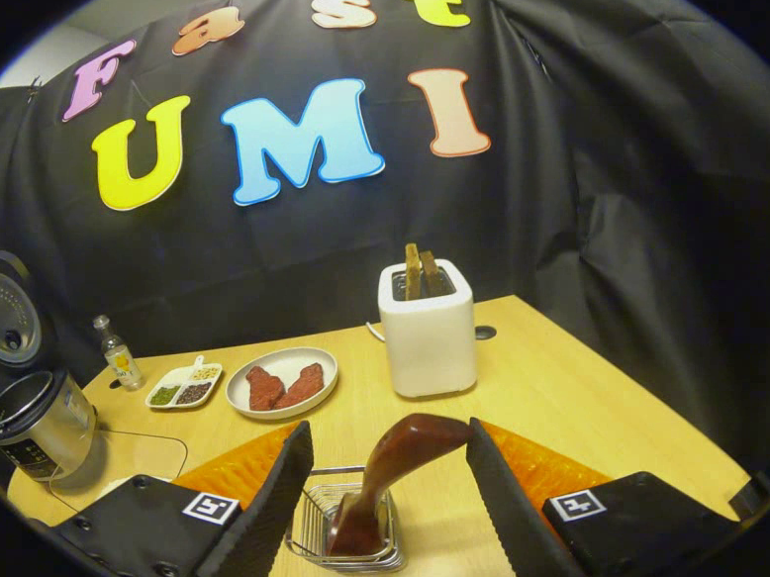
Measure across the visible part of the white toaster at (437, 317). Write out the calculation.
Physical span ≈ 10.7 cm
Opposite edges: (382, 325), (473, 313)
Span in pixels = √((473 − 382)² + (325 − 313)²) = 92 px
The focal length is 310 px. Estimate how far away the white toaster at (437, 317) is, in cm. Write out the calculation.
Depth = focal length × physical span ÷ span in pixels = 310 × 10.7 ÷ 92 = 36.1 cm
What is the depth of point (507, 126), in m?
0.675
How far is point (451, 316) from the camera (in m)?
0.351
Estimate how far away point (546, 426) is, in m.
0.300
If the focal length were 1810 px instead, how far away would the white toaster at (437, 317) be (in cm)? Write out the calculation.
Depth = focal length × physical span ÷ span in pixels = 1810 × 10.7 ÷ 92 = 210.5 cm
